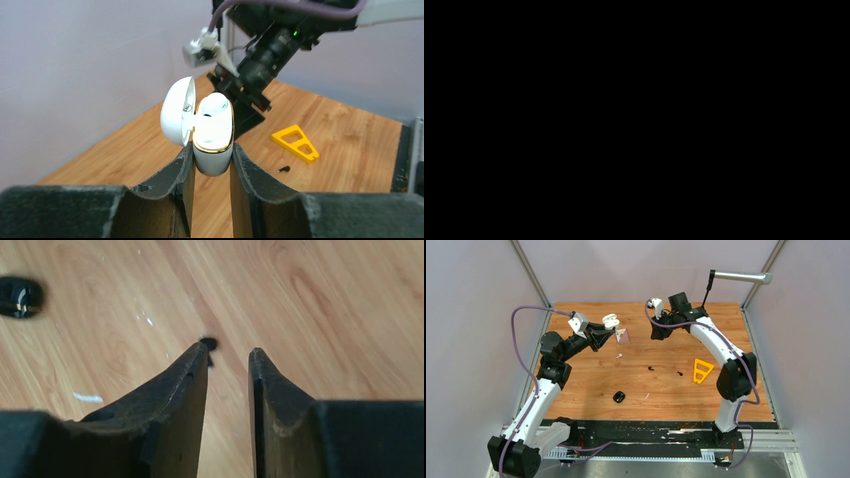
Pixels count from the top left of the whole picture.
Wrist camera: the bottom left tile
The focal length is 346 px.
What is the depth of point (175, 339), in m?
0.342
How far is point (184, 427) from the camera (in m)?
0.099
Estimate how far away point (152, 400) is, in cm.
8.6
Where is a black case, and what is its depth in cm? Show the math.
Pixel: (15, 297)
Opposite edges: (12, 317), (20, 277)
Span in pixels = sqrt((20 - 12)^2 + (317 - 277)^2) = 41 px
Actual span: about 4.2 cm
Distance = focal length * actual span / span in pixels = 346 * 4.2 / 41 = 35.4 cm
